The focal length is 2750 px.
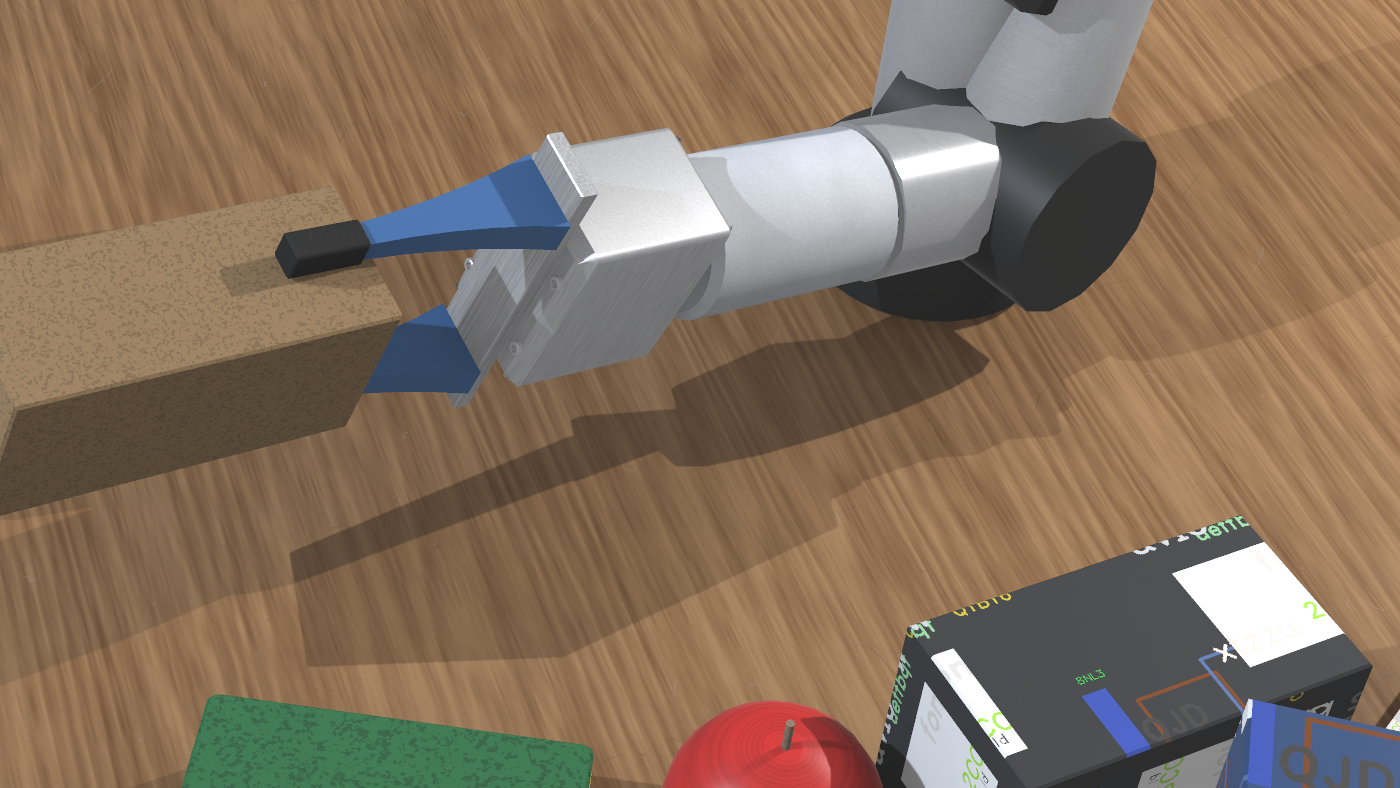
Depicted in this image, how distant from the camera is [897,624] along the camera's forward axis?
870mm

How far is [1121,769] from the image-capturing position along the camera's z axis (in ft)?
2.432

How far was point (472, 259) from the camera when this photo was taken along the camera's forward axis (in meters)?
0.845

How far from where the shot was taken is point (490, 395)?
92.7 centimetres

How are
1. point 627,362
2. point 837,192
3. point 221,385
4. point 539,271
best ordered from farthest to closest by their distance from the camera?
point 627,362 > point 837,192 > point 539,271 > point 221,385

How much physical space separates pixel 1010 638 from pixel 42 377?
272mm

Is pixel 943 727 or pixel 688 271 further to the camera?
pixel 688 271

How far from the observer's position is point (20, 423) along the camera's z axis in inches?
27.80

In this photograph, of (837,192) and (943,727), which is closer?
(943,727)

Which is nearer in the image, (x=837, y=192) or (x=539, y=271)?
(x=539, y=271)

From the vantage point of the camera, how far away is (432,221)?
0.772m

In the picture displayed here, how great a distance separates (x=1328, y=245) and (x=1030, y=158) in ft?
0.597

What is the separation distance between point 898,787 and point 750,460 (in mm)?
157

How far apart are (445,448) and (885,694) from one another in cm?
17.0

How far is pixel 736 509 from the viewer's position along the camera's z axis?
900 millimetres

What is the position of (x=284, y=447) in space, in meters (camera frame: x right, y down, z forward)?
(-0.136, 0.018, 0.899)

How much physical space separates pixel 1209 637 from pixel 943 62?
0.790 ft

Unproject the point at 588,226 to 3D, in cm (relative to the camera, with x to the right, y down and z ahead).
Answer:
(-3.3, -4.9, 80.5)

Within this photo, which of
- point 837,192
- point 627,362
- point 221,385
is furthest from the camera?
point 627,362

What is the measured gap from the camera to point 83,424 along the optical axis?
0.723 m

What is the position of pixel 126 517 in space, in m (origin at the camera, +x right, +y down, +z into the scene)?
(-0.181, 0.039, 0.869)

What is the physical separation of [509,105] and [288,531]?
0.780 feet

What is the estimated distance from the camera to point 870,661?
0.857 meters
